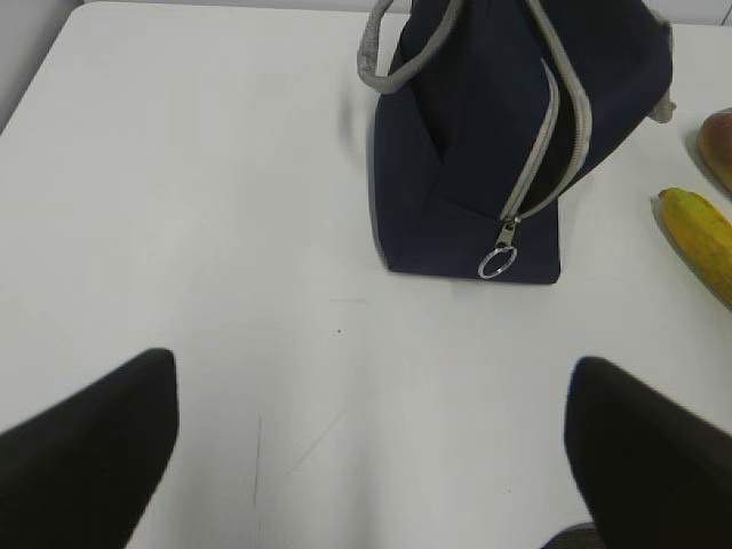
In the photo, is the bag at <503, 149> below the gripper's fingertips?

no

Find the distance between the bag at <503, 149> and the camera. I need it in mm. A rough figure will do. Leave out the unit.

320

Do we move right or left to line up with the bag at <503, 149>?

right

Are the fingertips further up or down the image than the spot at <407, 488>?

up

